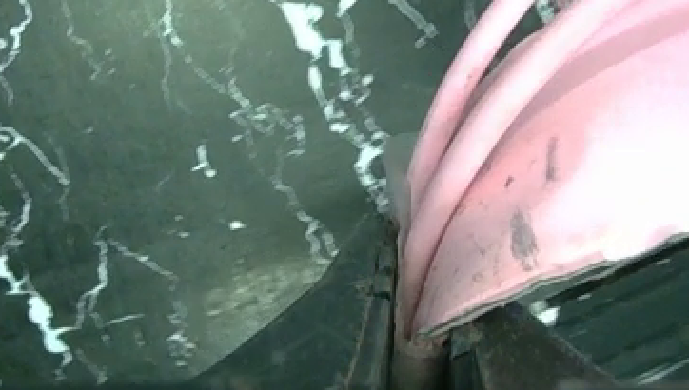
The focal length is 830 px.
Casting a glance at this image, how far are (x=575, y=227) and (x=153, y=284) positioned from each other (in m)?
0.341

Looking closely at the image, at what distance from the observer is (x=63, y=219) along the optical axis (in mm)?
402

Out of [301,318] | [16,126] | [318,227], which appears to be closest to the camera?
[301,318]

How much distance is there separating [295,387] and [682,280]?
0.445 metres

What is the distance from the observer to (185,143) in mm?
410

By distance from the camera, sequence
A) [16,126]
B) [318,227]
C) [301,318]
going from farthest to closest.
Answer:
[318,227] > [16,126] > [301,318]

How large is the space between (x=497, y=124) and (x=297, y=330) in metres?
0.037

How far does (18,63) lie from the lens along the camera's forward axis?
0.392 metres

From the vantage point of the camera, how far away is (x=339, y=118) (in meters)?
0.423

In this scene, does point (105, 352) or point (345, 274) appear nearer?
point (345, 274)

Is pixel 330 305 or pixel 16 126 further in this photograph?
pixel 16 126

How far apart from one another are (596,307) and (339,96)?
0.190 metres

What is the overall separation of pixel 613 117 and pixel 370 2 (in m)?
0.334

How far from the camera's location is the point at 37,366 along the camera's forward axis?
1.330ft

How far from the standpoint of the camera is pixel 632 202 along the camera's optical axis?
0.303ft

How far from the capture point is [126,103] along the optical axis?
1.322 ft

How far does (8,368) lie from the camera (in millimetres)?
403

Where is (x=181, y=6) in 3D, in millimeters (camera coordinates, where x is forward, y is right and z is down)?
(404, -77, -92)

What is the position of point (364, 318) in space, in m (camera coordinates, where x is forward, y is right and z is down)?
(0.098, 0.003, 0.014)

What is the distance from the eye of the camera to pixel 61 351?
40.7 cm

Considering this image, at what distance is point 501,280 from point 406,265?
0.69 inches

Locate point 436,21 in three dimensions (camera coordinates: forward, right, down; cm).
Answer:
(42.9, 5.0, -9.2)
